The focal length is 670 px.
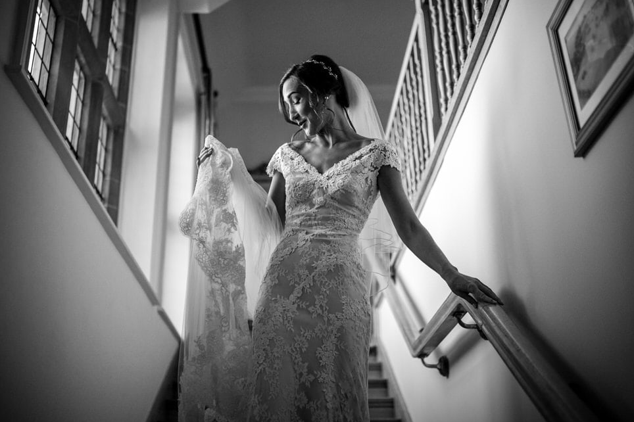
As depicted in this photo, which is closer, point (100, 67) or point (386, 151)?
point (386, 151)

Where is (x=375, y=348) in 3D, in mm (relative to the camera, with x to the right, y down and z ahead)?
(525, 1226, 6054)

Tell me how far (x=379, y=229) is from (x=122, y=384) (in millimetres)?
1563

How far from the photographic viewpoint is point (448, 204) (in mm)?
3259

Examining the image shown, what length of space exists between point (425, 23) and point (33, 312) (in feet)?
8.95

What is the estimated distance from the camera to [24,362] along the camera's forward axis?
2.22m

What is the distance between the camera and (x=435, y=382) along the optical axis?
3.48 m

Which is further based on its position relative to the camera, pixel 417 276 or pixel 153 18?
pixel 153 18

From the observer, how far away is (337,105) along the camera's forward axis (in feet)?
9.54

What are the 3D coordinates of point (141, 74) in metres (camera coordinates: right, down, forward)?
(-1.48, -1.15, 5.62)

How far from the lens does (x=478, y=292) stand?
2266mm

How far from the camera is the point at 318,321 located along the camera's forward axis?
226 centimetres

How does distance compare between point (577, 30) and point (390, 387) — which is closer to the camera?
point (577, 30)

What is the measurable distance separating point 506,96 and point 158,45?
401cm

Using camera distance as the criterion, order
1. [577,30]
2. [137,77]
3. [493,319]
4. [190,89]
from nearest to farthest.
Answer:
[577,30] → [493,319] → [137,77] → [190,89]

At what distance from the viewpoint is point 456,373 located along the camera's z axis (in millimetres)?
3080

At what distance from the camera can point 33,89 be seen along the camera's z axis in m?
2.33

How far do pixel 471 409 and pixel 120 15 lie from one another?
169 inches

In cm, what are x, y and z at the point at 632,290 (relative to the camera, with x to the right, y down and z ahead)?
(72, 18, 156)

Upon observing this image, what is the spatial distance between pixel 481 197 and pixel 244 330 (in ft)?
3.56

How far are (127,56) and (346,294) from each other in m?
3.78

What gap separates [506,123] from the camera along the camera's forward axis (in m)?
2.40

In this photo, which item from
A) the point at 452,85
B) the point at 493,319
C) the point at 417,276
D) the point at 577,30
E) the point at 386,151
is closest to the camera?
the point at 577,30
